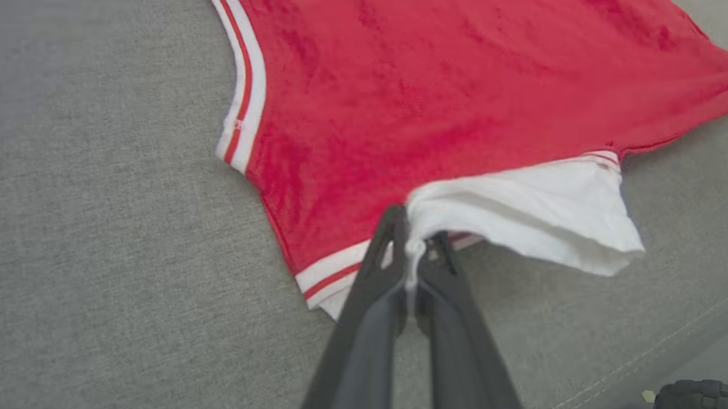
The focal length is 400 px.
Can you estimate how far the spot at (670, 176) is from the spot at (38, 398), in centimetres? Reply in plain English. Straight-line distance, the spot at (38, 398) to the spot at (670, 176): 36.6 cm.
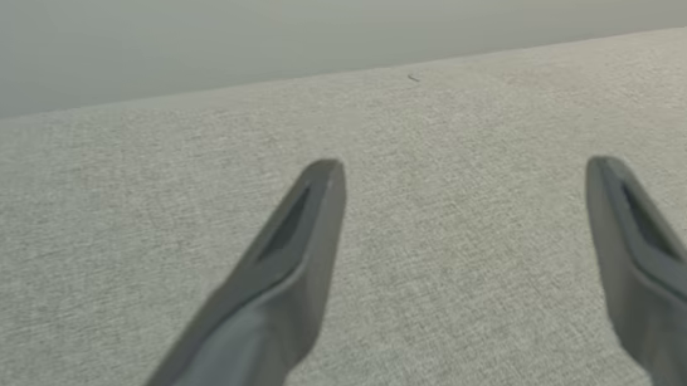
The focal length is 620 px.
Can you estimate how far the spot at (568, 225) is from the spot at (661, 327), in centimetres? Reply in plain English. Straight-line distance, the spot at (661, 327) to the spot at (568, 225): 19.2 cm.
